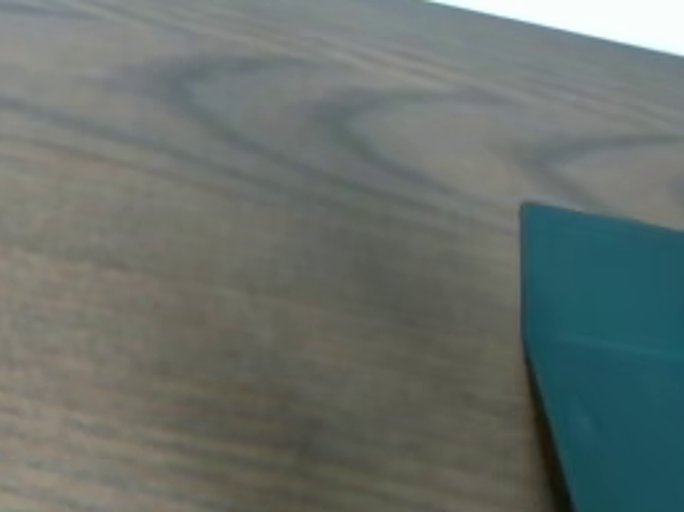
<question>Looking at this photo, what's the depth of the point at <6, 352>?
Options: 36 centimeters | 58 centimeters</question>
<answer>36 centimeters</answer>
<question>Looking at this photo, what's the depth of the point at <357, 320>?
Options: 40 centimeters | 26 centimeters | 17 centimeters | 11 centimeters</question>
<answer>40 centimeters</answer>
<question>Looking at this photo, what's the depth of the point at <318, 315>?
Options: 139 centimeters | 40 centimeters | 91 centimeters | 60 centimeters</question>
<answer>40 centimeters</answer>
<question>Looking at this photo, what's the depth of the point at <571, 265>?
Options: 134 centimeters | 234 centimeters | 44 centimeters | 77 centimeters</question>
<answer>44 centimeters</answer>
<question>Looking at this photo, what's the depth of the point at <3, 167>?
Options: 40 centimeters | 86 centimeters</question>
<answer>40 centimeters</answer>
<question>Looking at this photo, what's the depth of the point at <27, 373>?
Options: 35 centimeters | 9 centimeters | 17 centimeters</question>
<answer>35 centimeters</answer>
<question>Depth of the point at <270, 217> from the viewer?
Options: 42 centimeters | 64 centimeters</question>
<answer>42 centimeters</answer>
